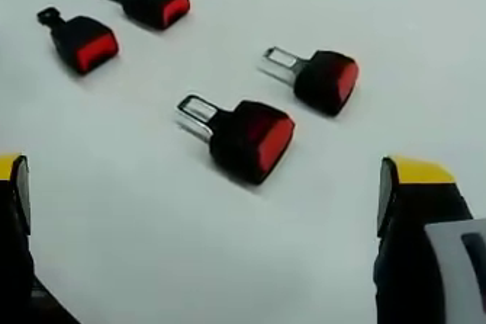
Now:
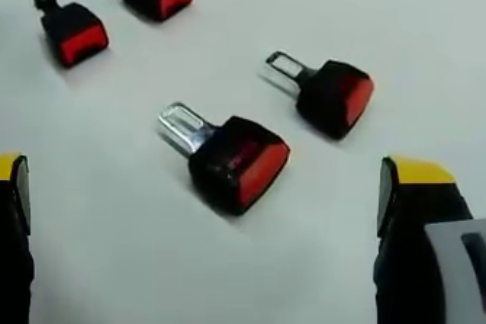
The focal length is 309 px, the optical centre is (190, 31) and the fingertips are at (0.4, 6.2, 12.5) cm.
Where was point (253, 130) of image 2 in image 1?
[262, 109]
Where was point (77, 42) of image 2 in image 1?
[92, 49]
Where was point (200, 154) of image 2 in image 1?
[219, 135]
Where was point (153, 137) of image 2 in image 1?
[171, 127]
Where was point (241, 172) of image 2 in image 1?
[259, 143]
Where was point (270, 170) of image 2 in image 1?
[282, 141]
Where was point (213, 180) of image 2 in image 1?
[235, 153]
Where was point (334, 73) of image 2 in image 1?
[324, 60]
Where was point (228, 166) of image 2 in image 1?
[248, 139]
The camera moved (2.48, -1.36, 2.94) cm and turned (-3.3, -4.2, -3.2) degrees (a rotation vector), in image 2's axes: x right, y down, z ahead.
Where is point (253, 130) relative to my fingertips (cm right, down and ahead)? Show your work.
Same point in image 1: (262, 109)
Lens distortion: small
Without the rotation = (262, 109) rotated by (3.3, 4.2, 3.2) degrees = (281, 96)
Shift in y = 96 − 130 = -34 px
Pixels from centre = 96 − 31 = 65 px
Depth = (focal length × move down − pixels from centre × move ahead) ÷ shift = (309 × (-1.36) − 65 × 2.94) ÷ (-34) = (-420.24 − 191.1) ÷ (-34) = -611.34 ÷ (-34) = 18.0 cm
Right of the camera ≈ 3.9 cm
Down from the camera ≈ 6.1 cm
From the fingertips = (right, down, depth) − fingertips = (3.9, 6.1, 18.0) − (0.4, 6.2, 12.5) = (3.5, -0.1, 5.5) cm
Would closing now pinch that exact spot? no
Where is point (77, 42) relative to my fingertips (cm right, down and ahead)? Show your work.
Same point in image 1: (92, 49)
Lens distortion: small
Without the rotation = (92, 49) rotated by (3.3, 4.2, 3.2) degrees = (116, 26)
Shift in x = 116 − 77 = 39 px
Pixels from centre = 116 − 190 = -74 px
Depth = (focal length × move right − pixels from centre × move ahead) ÷ shift = (309 × 2.48 − (-74) × 2.94) ÷ 39 = (766.32 − (-217.56)) ÷ 39 = 983.88 ÷ 39 = 25.2 cm
Right of the camera ≈ -9.6 cm
Down from the camera ≈ 1.0 cm
From the fingertips = (right, down, depth) − fingertips = (-9.6, 1.0, 25.2) − (0.4, 6.2, 12.5) = (-10.0, -5.2, 12.7) cm
Would closing now pinch that exact spot? no
